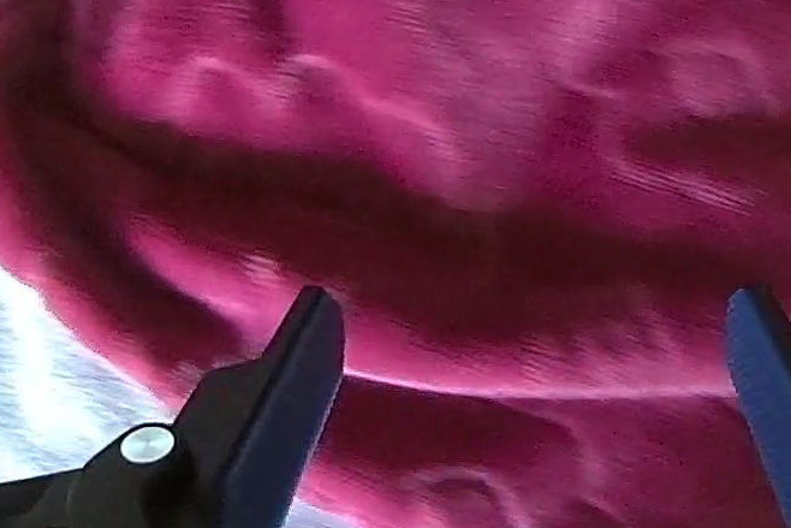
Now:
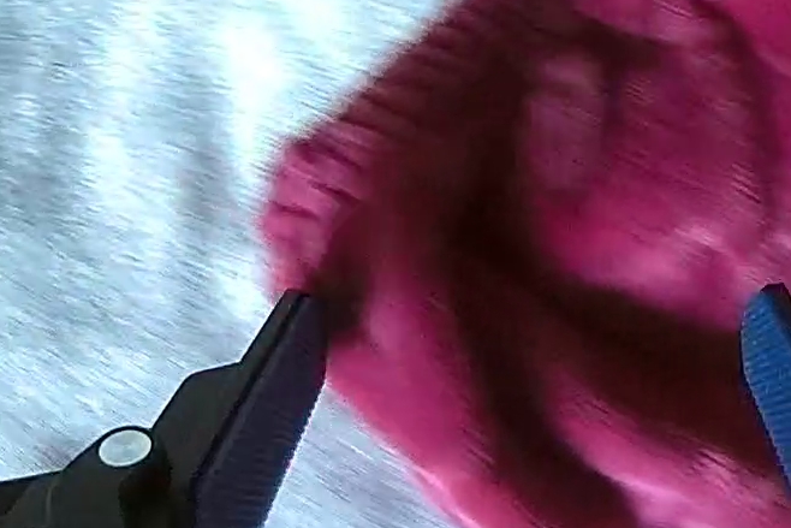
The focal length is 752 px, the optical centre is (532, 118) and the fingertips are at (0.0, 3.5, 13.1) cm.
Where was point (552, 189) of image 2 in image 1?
[84, 47]
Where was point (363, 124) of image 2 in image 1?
out of view
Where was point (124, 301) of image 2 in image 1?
out of view
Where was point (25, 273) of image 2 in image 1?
out of view
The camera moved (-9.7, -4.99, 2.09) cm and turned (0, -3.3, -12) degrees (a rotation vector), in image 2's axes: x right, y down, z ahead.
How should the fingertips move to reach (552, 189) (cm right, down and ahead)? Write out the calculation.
In image 1: (84, 47)
Lens distortion: too large to triangulate
Depth by eye: about 15.8 cm
Right of the camera = (x - centre x) * depth / focal length = (552 - 532) * 15.8 / 752 = 0.4 cm
Down from the camera = (y - centre y) * depth / focal length = (189 - 118) * 15.8 / 752 = 1.5 cm
From the fingertips = (right, down, depth) - fingertips = (0.4, 1.5, 15.8) - (0.0, 3.5, 13.1) = (0.4, -2.0, 2.7) cm
Between the fingers? no
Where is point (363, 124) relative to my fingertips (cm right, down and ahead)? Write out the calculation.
In image 1: out of view, so can't triangulate
Depth by eye: about 14.9 cm
Right of the camera = (x - centre x) * depth / focal length = (363 - 532) * 14.9 / 752 = -3.3 cm
Down from the camera = (y - centre y) * depth / focal length = (124 - 118) * 14.9 / 752 = 0.1 cm
From the fingertips = (right, down, depth) - fingertips = (-3.3, 0.1, 14.9) - (0.0, 3.5, 13.1) = (-3.3, -3.4, 1.8) cm
Between the fingers? no
